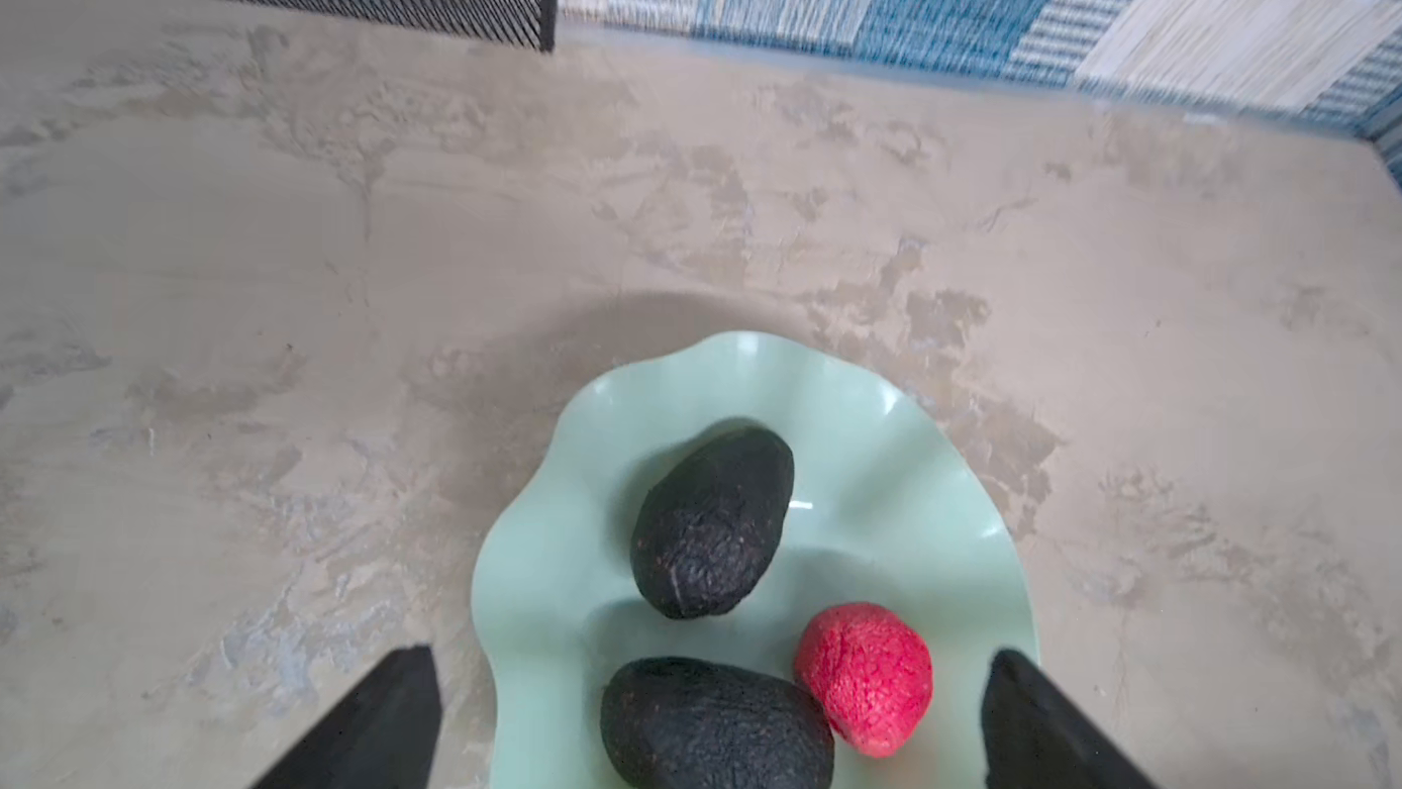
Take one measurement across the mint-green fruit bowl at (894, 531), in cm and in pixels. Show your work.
Real size ~ 22.4 cm
Opposite edges: (476, 630), (1034, 630)
Size in pixels = 1034 - 476 = 558 px
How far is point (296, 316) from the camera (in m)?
0.340
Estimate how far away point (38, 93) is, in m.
0.363
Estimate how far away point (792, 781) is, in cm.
25.0
